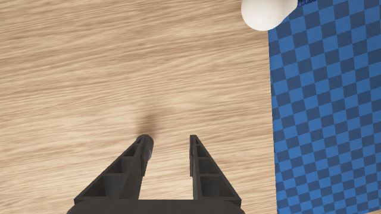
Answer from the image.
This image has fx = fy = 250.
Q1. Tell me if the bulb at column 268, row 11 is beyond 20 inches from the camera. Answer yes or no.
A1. No.

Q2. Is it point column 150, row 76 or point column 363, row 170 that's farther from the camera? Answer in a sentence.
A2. Measured from the camera, the farther of point column 150, row 76 and point column 363, row 170 is point column 363, row 170.

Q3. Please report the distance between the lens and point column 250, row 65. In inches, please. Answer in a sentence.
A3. Point column 250, row 65 appears at a camera distance of 12.5 inches.

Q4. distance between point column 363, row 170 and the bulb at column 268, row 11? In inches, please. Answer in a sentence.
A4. The actual distance between point column 363, row 170 and the bulb at column 268, row 11 is close to 11.8 inches.

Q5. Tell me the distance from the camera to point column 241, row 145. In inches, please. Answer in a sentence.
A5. Looking through the camera, point column 241, row 145 is about 14.2 inches away.

